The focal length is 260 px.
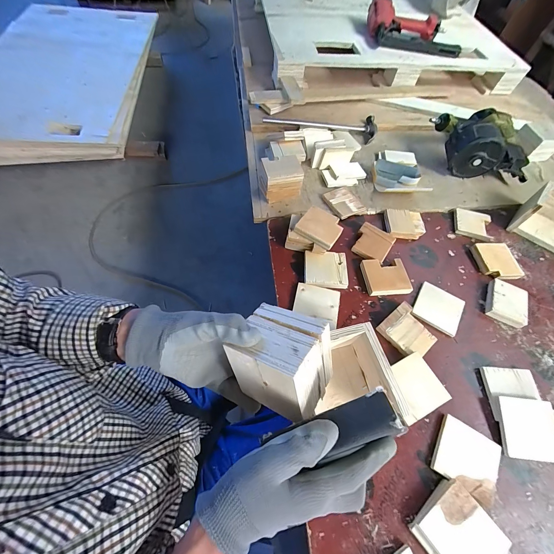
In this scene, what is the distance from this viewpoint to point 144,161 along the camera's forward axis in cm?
141.8

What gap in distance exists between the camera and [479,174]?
730 millimetres

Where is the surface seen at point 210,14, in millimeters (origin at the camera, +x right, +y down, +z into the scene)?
(-492, -1931, 1906)

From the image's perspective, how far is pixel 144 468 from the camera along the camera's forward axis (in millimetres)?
255

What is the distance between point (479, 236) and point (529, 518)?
1.784 ft

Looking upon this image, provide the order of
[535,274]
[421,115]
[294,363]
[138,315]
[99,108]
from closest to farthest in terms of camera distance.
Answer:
[294,363] < [138,315] < [535,274] < [421,115] < [99,108]

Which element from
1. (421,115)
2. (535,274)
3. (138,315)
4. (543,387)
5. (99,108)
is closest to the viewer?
(138,315)

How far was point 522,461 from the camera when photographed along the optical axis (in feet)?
1.364

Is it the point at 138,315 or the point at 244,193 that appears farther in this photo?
the point at 244,193

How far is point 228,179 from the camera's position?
1.477 meters

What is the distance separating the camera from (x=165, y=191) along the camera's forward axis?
1411 millimetres

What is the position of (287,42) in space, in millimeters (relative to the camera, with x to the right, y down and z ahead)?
(41, -927, 1025)

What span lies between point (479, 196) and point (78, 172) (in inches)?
69.32

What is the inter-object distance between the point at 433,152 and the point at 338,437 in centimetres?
90.4

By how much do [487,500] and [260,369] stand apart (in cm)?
42.3

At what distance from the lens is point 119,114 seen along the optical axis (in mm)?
1204

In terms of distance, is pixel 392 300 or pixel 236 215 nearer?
pixel 392 300

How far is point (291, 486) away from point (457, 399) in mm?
393

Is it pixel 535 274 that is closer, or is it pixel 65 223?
pixel 535 274

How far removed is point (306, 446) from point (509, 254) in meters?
0.675

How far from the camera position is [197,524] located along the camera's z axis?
21.5 centimetres

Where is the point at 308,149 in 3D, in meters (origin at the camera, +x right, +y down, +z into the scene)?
(0.093, -0.377, 0.763)

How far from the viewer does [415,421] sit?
1.412 ft
